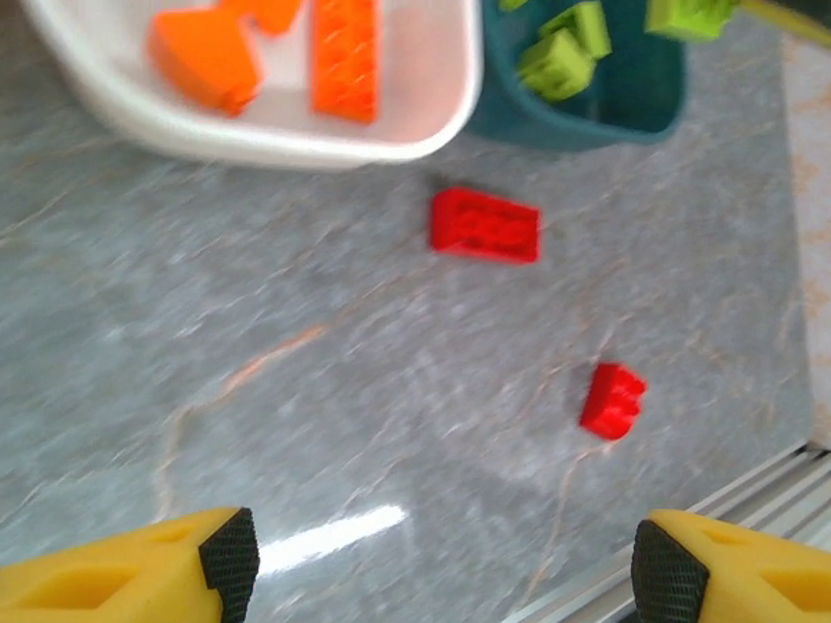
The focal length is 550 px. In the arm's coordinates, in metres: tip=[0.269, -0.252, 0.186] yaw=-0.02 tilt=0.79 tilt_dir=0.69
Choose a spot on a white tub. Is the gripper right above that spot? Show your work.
White tub: pixel (431, 35)
Where the gripper would land: (204, 426)
Offset right in the picture ~ 0.088 m
Offset up in the picture ~ 0.179 m
Picture right, in the arm's axes = (cos(yaw), sin(yaw)) = (cos(-0.02), sin(-0.02)) = (1.000, -0.020)
Picture up, in the arm's axes = (-sin(yaw), cos(yaw)) = (0.020, 1.000)
Move = offset right * picture right + offset up * picture up = 0.088 * (1.000, -0.020) + 0.179 * (0.020, 1.000) = (0.092, 0.177) m
New position = tip + move = (0.269, -0.252) + (0.092, 0.177) = (0.361, -0.075) m
Length of the move = sqrt(0.092**2 + 0.177**2) = 0.199 m
Lined up (within 0.02 m)? 0.199 >= 0.02, so no
